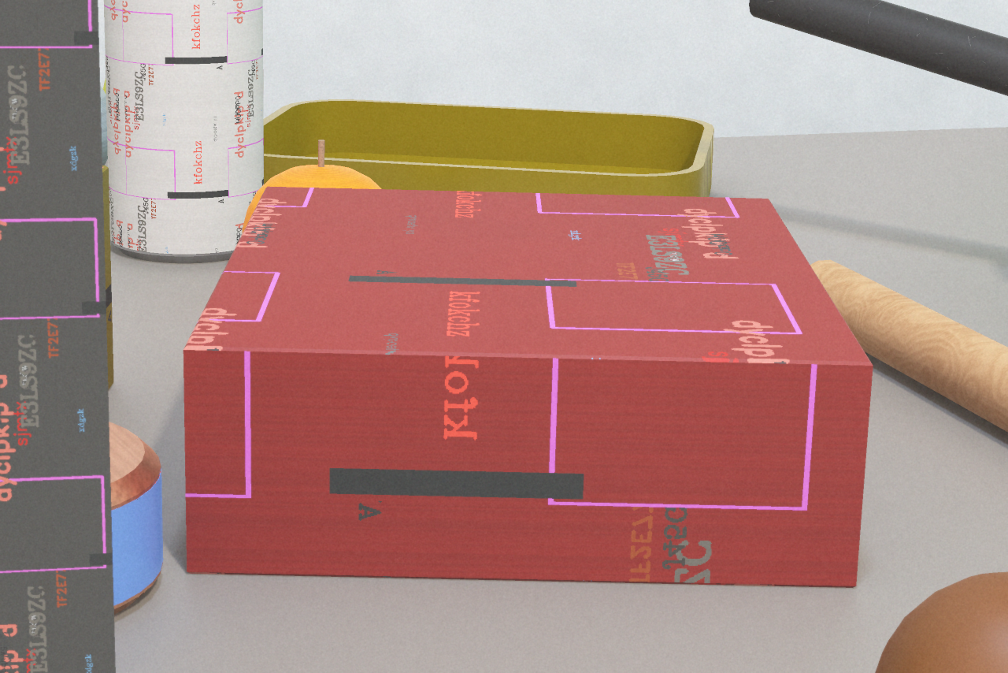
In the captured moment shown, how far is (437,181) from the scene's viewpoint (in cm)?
94.2

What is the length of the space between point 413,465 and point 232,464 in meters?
0.05

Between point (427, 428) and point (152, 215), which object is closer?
point (427, 428)

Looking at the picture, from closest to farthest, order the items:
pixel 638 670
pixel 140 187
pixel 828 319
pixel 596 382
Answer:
pixel 638 670 < pixel 596 382 < pixel 828 319 < pixel 140 187

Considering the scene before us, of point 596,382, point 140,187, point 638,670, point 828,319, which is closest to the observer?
point 638,670

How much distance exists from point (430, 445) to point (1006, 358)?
0.23 meters

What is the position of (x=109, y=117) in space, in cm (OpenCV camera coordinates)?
(-16.6, -9.2, 87.8)

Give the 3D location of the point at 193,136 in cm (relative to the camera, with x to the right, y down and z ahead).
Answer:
(-12.8, -8.2, 86.2)

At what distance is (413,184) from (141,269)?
5.51 inches

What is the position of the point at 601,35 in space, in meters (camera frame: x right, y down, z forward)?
(0.060, -0.186, 1.292)

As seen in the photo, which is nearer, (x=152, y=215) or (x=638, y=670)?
(x=638, y=670)

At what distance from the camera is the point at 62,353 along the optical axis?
39.8 cm

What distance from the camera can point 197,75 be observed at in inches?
33.69

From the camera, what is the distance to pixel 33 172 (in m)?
0.39

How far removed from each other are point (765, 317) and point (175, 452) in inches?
7.53

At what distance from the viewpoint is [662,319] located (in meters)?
0.57

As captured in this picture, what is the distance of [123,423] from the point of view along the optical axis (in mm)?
672

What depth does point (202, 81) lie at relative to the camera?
2.812 ft

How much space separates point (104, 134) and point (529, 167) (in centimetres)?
22.7

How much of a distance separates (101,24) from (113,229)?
0.34 metres

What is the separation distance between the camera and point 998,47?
834mm

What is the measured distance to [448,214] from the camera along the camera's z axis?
694 mm
